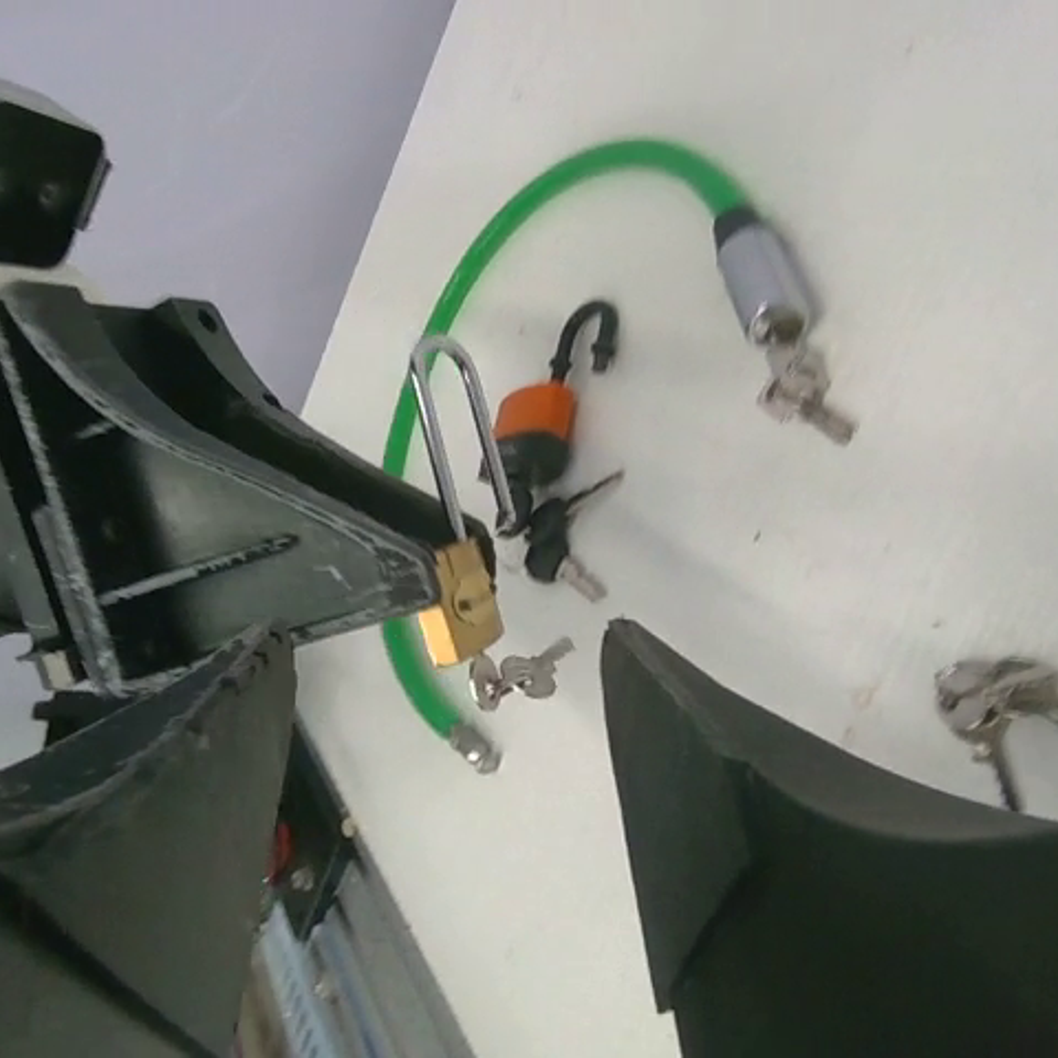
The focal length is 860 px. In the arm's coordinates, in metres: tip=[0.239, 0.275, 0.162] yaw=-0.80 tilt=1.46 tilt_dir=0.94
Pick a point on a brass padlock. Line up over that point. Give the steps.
Brass padlock: pixel (461, 627)
Going straight down, the gripper lands at: (915, 754)
Gap right in the image ~ -0.036 m
Gap up in the image ~ 0.019 m
Image right, in the arm's axes = (cos(yaw), sin(yaw)) = (cos(-0.80), sin(-0.80)) = (0.697, -0.717)
Image up, in the arm's axes = (-sin(yaw), cos(yaw)) = (0.717, 0.697)
Move = gap right * image right + gap up * image up = -0.036 * (0.697, -0.717) + 0.019 * (0.717, 0.697) = (-0.011, 0.039) m
New position = tip + move = (0.239, 0.275) + (-0.011, 0.039) = (0.228, 0.314) m
Distance to move = sqrt((-0.011)**2 + 0.039**2) = 0.041 m
Lined up already (within 0.02 m)? 0.041 >= 0.02, so no
